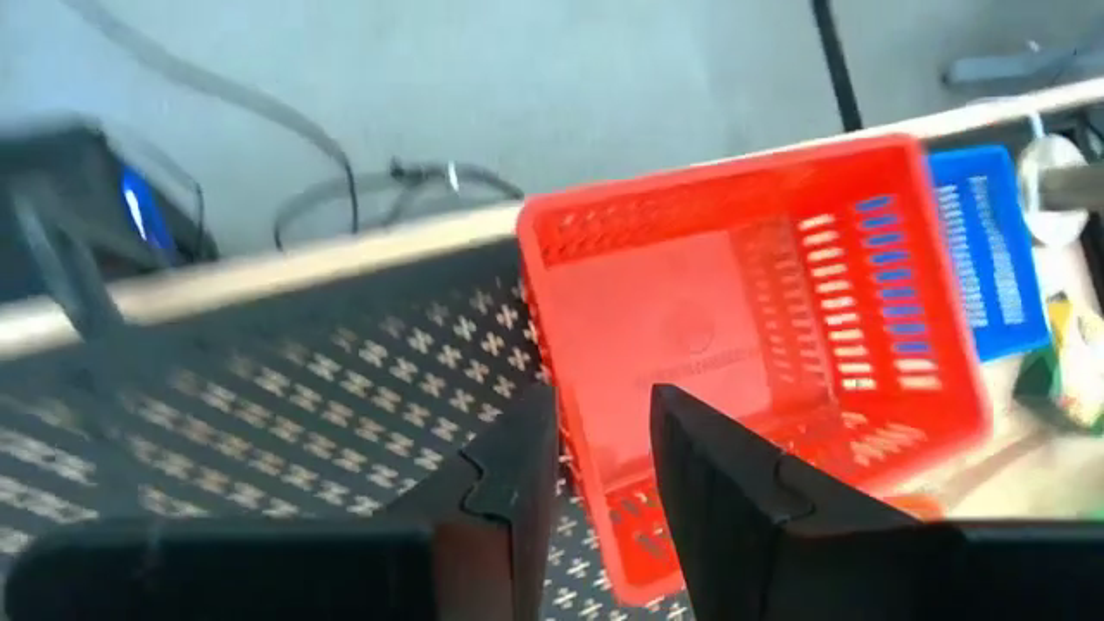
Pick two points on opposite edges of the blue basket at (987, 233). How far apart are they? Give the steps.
True span ≈ 15.3 cm
Edges: (967, 149), (1014, 353)
Apparent span = √((1014 - 967)² + (353 - 149)²) = 209 px
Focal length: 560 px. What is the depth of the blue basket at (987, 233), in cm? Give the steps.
Distance from the camera = focal length · true span / apparent span = 560 · 15.3 / 209 = 41.0 cm
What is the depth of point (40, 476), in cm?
25.3
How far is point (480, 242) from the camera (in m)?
0.332
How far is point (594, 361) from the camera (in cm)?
21.3
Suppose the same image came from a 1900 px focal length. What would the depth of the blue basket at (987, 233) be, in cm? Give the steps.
Distance from the camera = focal length · true span / apparent span = 1900 · 15.3 / 209 = 139.1 cm
